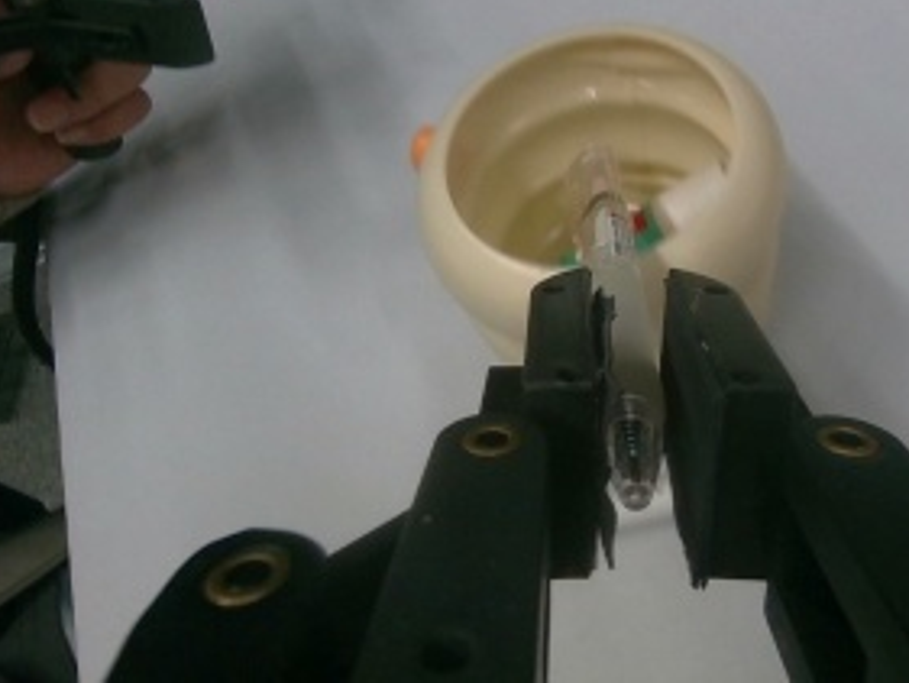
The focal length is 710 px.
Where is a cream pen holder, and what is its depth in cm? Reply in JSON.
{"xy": [622, 89], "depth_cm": 22.5}
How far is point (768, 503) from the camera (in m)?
0.073
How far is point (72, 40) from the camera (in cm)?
22.0
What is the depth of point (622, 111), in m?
0.233
